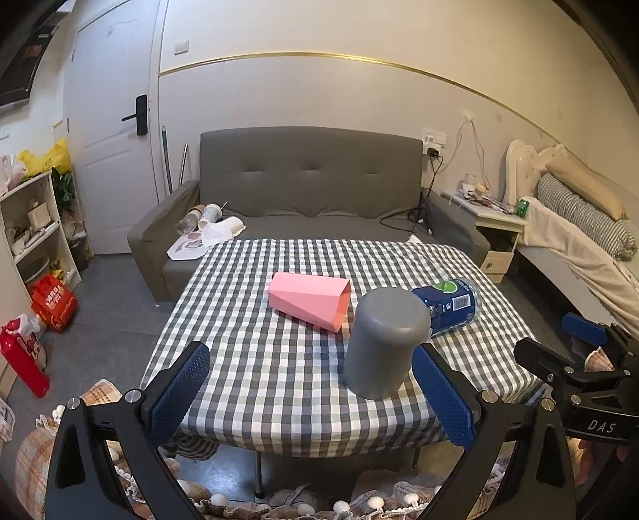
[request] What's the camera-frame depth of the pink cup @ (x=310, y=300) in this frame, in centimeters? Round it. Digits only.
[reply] 29
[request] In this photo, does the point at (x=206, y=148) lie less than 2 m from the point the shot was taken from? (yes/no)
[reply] Yes
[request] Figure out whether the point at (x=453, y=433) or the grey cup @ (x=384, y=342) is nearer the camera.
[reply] point at (x=453, y=433)
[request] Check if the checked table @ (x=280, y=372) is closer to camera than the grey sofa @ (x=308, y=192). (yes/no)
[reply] Yes
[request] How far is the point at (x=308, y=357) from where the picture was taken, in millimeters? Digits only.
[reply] 269
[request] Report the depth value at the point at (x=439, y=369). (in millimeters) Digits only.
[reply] 83
